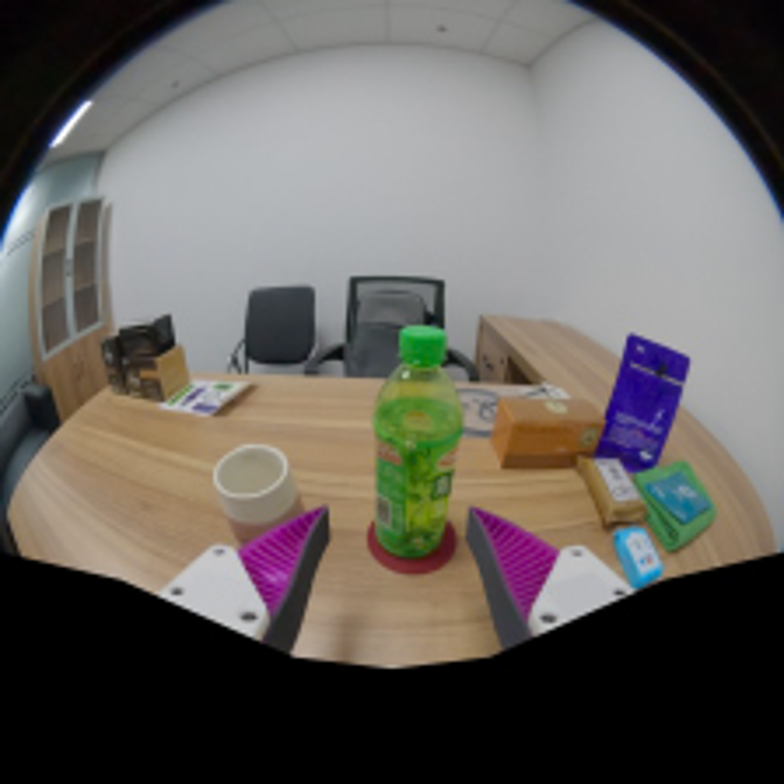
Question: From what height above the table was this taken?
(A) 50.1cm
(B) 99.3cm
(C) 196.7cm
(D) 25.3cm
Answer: (D) 25.3cm

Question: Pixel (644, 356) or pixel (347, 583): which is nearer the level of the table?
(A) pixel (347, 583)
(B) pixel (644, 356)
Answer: (A) pixel (347, 583)

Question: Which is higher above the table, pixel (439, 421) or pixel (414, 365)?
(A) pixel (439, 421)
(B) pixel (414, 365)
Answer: (B) pixel (414, 365)

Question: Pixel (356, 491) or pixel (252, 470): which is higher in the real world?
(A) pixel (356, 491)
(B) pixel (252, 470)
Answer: (B) pixel (252, 470)

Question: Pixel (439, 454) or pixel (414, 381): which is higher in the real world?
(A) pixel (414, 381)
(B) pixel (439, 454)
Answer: (A) pixel (414, 381)

